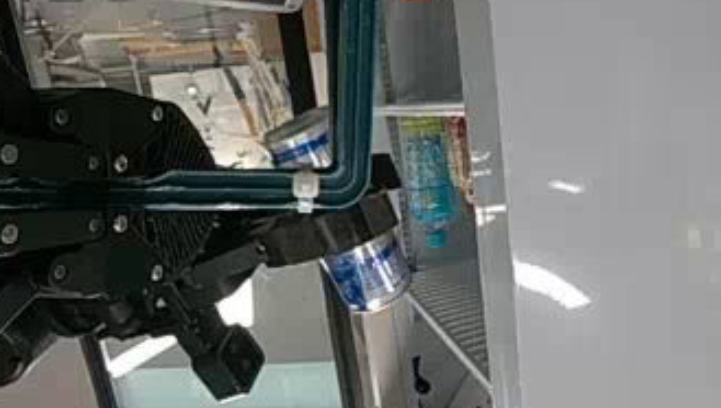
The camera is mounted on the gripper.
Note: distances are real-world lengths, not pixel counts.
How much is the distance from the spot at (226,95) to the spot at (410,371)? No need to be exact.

0.53 m

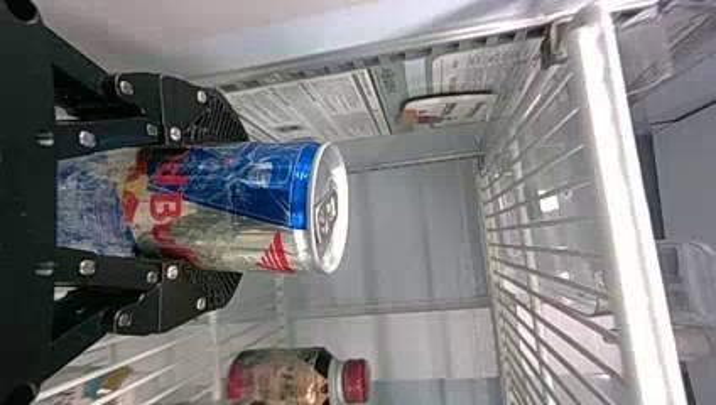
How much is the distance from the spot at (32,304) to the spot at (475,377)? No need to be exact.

0.46 m

